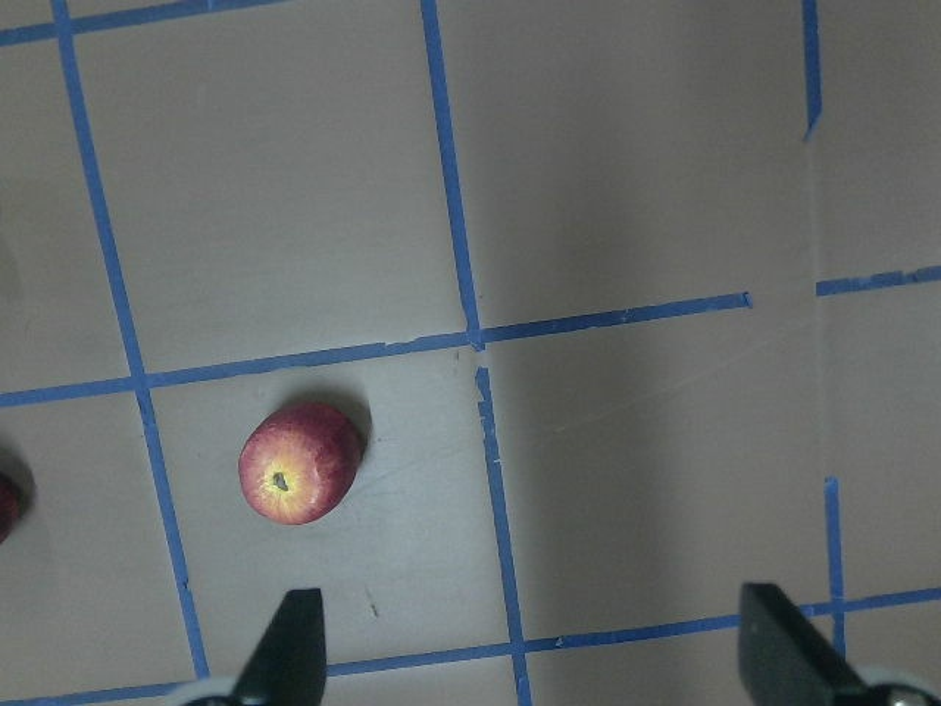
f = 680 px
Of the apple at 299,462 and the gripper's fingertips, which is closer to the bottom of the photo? The gripper's fingertips
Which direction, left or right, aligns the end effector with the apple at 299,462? Left
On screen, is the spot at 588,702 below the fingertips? Yes
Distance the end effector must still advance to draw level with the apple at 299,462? 26.1 cm
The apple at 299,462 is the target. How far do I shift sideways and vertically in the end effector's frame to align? 12.4 cm left; 3.9 cm down
